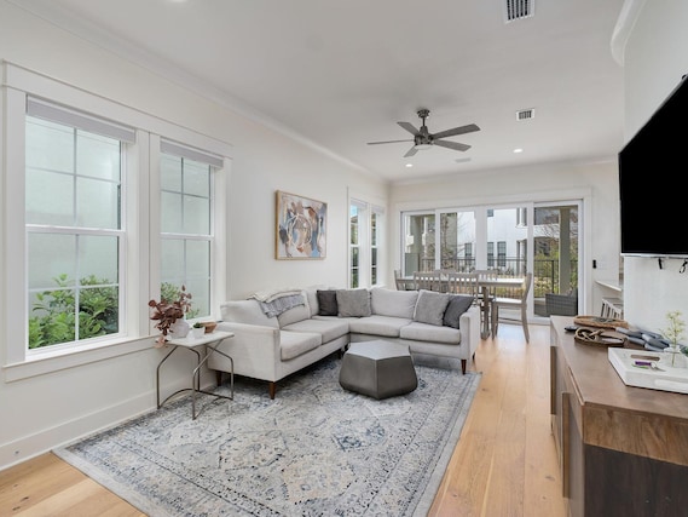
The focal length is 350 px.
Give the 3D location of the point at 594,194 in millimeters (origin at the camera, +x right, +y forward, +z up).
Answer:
(4039, 5665, 1034)

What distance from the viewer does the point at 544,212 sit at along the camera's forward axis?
6.13 m

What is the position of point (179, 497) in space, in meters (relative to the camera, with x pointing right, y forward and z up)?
(-0.83, 1.75, -1.20)

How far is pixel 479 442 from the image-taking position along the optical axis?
7.52ft

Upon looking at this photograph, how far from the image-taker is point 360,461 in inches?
80.5

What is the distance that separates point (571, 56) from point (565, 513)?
309 cm

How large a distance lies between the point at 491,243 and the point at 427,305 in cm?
307

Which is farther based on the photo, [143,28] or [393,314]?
[393,314]

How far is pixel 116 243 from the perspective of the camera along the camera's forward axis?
2.70 meters

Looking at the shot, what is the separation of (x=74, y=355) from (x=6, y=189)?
3.63 feet

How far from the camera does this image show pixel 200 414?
8.68 feet

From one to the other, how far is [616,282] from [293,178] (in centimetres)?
491

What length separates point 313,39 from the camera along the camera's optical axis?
2.54m

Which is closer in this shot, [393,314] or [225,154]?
[225,154]

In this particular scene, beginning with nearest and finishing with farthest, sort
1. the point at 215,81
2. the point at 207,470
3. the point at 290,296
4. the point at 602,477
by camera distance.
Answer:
the point at 602,477 < the point at 207,470 < the point at 215,81 < the point at 290,296

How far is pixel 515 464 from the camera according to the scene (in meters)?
2.05

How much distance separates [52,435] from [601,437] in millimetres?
2939

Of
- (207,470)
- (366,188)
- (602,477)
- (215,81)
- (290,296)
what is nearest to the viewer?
(602,477)

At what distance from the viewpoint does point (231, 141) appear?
3.59 m

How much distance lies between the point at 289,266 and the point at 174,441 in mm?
2490

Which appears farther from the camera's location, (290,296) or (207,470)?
(290,296)

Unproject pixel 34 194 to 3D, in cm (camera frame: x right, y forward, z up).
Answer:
(-202, 226, 42)

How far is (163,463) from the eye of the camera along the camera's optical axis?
2030 millimetres
